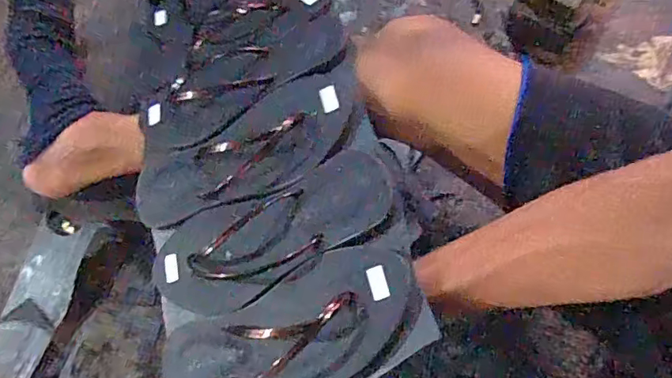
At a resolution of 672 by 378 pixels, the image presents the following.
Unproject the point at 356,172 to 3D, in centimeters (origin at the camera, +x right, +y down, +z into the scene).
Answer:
(1.7, -1.3, 43.5)

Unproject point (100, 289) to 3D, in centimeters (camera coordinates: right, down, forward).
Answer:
(-27.4, 11.7, 60.7)

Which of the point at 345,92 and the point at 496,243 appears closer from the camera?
the point at 496,243

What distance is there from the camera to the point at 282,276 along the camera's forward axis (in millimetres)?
433

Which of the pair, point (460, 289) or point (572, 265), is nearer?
point (572, 265)

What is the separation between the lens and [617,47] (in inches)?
25.55

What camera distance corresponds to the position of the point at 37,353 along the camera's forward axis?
1.940ft

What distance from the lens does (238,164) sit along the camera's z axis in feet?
1.54

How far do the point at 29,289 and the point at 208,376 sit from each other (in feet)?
1.00

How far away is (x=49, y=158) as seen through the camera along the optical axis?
1.918 feet

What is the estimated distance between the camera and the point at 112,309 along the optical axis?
0.61m

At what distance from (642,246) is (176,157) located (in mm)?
400

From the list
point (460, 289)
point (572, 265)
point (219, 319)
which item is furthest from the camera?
point (219, 319)

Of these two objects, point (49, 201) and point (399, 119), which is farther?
point (49, 201)

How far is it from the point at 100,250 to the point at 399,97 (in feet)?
1.30

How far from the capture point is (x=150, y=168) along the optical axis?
21.08 inches

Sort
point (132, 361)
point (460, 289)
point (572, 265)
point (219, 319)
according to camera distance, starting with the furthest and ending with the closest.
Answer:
point (132, 361)
point (219, 319)
point (460, 289)
point (572, 265)

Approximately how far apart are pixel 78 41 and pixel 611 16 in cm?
67.0

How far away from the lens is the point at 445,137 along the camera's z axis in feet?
1.45

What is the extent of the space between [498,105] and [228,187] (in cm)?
24.6

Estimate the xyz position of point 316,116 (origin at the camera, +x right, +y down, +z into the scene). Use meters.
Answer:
(-0.017, -0.063, 0.456)

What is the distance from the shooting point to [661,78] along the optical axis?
2.063 ft

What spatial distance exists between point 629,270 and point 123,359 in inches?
20.62
